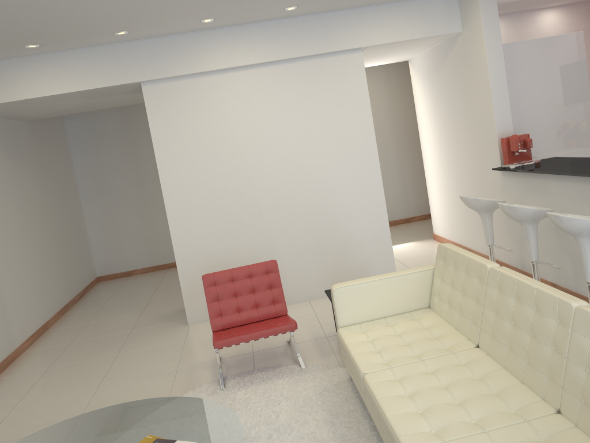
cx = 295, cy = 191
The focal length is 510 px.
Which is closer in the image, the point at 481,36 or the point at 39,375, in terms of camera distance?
the point at 39,375

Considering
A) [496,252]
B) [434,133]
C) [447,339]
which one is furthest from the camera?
[434,133]

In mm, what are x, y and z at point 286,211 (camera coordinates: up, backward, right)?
(-236, -5842, -96)

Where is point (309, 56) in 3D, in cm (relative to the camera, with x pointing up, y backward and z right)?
(151, -572, 16)

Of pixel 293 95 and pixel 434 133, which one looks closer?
pixel 293 95

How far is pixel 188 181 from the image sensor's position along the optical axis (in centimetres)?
569

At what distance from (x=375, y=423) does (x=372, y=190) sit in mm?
3383

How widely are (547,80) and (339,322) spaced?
3.81 m

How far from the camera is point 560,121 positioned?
5.72 metres

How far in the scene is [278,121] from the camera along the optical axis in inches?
226

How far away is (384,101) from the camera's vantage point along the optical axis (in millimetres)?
9370

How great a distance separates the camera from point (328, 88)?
5789mm

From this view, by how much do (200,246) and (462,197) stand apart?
2.89 m

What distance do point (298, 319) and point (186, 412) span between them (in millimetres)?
2520

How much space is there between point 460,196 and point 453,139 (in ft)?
5.06

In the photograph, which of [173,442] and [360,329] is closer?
[173,442]

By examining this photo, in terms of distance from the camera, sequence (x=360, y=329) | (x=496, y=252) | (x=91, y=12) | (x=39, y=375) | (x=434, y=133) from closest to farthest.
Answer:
(x=360, y=329) < (x=91, y=12) < (x=39, y=375) < (x=496, y=252) < (x=434, y=133)

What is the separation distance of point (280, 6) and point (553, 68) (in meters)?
3.11

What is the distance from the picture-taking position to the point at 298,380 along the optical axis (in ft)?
13.1

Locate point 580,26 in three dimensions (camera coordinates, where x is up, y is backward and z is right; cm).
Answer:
(250, -774, 433)

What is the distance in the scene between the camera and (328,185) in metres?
5.87

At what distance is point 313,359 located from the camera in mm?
4349

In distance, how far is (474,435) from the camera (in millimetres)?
2246
